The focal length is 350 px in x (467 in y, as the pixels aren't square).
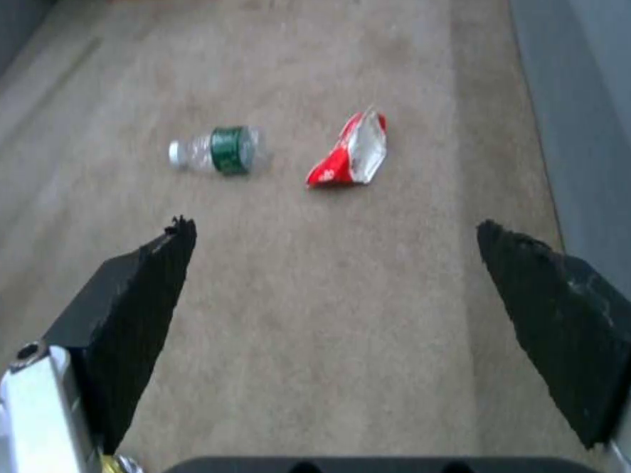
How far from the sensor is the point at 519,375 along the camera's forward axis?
0.401 metres

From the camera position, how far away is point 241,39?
0.882 meters

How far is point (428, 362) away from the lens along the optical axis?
0.420 metres

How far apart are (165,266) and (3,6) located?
1.255 meters

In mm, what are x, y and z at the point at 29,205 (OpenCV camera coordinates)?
(-546, -45, 648)

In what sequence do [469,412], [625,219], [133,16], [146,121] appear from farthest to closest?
[133,16]
[146,121]
[469,412]
[625,219]

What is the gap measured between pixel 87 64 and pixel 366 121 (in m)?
0.798

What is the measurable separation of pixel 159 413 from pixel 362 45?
0.690 metres

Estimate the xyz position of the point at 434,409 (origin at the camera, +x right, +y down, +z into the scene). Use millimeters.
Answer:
(134, 146, 393)

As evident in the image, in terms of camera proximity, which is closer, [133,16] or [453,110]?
[453,110]

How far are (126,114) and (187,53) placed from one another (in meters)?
0.204

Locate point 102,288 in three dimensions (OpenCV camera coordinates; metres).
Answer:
(-0.052, 0.010, 0.084)

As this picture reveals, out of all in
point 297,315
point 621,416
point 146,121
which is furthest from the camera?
point 146,121

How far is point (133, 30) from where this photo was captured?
982 mm

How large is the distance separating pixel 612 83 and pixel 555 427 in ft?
0.878

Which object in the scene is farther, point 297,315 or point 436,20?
point 436,20

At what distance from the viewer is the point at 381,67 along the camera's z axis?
743mm

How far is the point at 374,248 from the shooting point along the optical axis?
0.511 meters

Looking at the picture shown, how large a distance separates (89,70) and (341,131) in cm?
70.4

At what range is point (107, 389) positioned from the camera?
0.074m

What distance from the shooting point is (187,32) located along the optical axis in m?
0.935

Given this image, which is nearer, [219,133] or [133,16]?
[219,133]

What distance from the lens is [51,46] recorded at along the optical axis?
0.983m
